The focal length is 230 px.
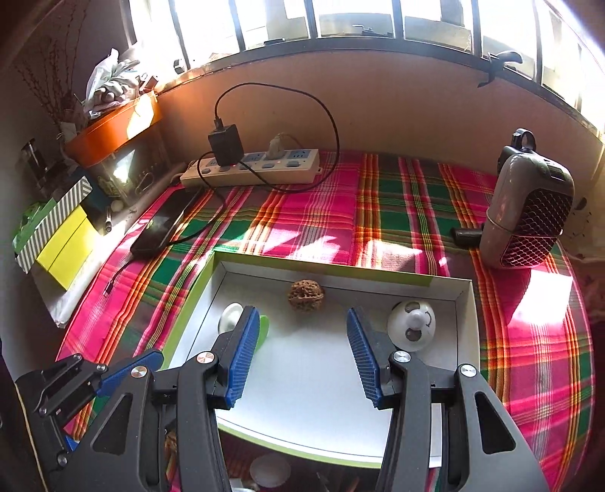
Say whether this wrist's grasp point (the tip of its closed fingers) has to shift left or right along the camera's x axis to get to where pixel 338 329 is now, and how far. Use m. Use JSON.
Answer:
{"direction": "right", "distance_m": 0.030}

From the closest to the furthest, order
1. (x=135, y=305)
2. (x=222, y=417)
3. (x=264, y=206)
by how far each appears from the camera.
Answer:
1. (x=222, y=417)
2. (x=135, y=305)
3. (x=264, y=206)

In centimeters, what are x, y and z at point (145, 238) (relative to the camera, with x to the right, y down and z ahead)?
(-23.4, -2.3, 29.5)

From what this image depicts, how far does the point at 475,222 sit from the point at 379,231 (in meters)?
0.15

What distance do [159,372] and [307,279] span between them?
0.16 metres

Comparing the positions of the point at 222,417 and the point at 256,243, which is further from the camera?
the point at 256,243

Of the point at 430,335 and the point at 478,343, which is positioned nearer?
the point at 478,343

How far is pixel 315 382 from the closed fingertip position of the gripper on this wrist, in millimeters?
71

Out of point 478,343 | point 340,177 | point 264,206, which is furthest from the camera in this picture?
point 340,177

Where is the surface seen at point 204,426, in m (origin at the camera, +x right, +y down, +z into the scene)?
(-0.026, 0.046, 0.045)

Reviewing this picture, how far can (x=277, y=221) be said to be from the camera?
29.0 cm

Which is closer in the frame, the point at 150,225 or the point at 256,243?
the point at 256,243

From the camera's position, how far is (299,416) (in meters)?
0.14

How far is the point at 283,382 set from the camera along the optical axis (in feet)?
0.54

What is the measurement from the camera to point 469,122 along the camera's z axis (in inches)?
10.76

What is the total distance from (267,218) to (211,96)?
0.32 m

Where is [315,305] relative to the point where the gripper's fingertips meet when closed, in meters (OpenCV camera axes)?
(0.011, 0.005, 0.055)

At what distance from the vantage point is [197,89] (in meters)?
0.36

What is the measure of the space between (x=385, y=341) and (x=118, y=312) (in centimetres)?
31.0

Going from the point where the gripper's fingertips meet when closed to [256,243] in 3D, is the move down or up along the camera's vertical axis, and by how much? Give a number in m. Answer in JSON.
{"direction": "up", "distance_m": 0.048}

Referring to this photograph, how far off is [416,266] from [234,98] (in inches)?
17.02

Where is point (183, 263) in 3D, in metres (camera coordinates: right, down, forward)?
(-0.146, 0.013, 0.265)

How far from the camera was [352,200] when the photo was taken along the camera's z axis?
0.30 meters

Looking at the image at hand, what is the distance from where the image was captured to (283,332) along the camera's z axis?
0.19 m

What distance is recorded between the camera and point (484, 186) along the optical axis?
0.963ft

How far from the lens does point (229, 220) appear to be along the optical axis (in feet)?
1.00

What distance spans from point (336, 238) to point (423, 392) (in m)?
0.21
